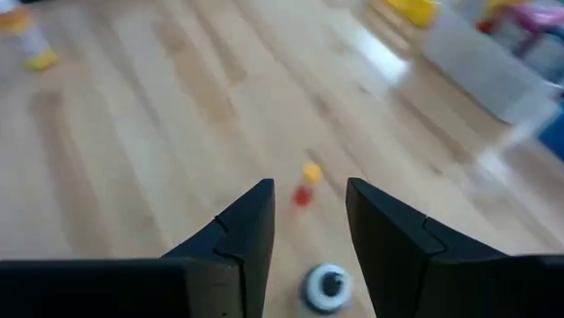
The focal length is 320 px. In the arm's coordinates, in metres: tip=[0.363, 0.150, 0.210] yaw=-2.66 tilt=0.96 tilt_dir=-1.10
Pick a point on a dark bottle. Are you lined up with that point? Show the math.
Dark bottle: at (325, 284)
Where the gripper would land, going straight down: (295, 297)
Offset right in the image: about 0.023 m
Offset up in the image: about 0.003 m
Image right, in the arm's axes = (cos(yaw), sin(yaw)) = (cos(-2.66), sin(-2.66)) = (-0.886, -0.463)
Image up, in the arm's axes = (-sin(yaw), cos(yaw)) = (0.463, -0.886)
Move = offset right * image right + offset up * image up = 0.023 * (-0.886, -0.463) + 0.003 * (0.463, -0.886) = (-0.019, -0.013) m
New position = tip + move = (0.363, 0.150) + (-0.019, -0.013) = (0.344, 0.137) m
Length of the move = sqrt((-0.019)^2 + (-0.013)^2) = 0.023 m
Lined up (within 0.02 m)? 0.023 >= 0.02, so no
